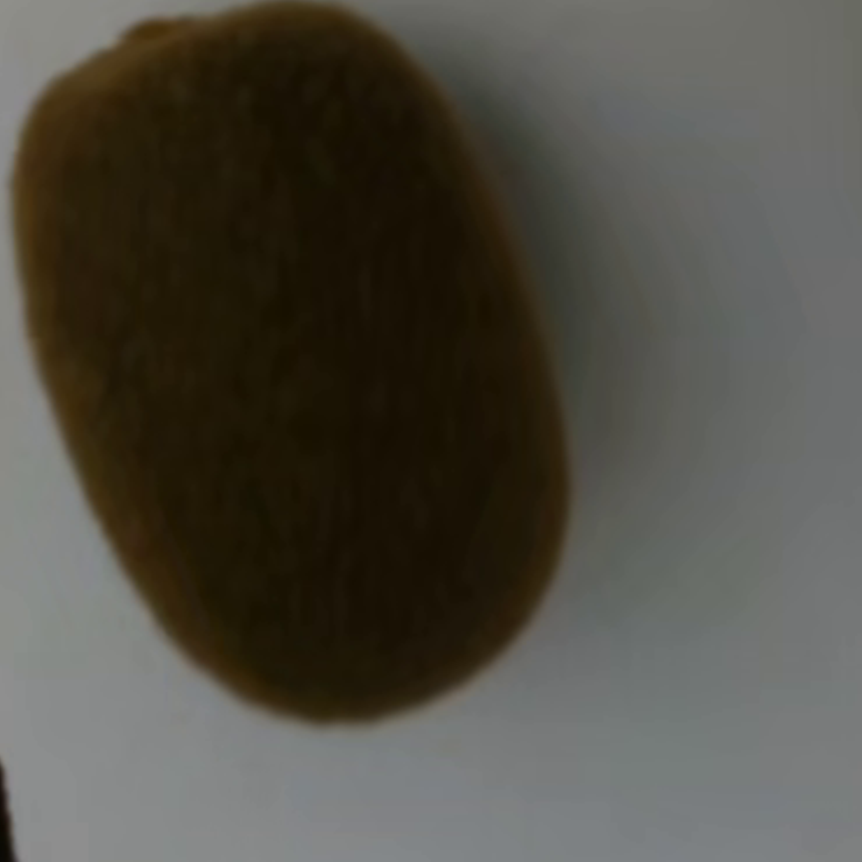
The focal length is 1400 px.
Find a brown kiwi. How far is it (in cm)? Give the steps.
Location: (292, 357)
Edges: (68, 441), (521, 275)
Size in the image = √((521 − 68)² + (441 − 275)²) = 482 px
Physical size ≈ 4.9 cm
Distance from the camera = focal length × physical size ÷ size in the image = 1400 × 4.9 ÷ 482 = 14.2 cm
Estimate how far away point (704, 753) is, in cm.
19.5
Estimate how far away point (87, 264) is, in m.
0.14
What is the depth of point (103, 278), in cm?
13.7
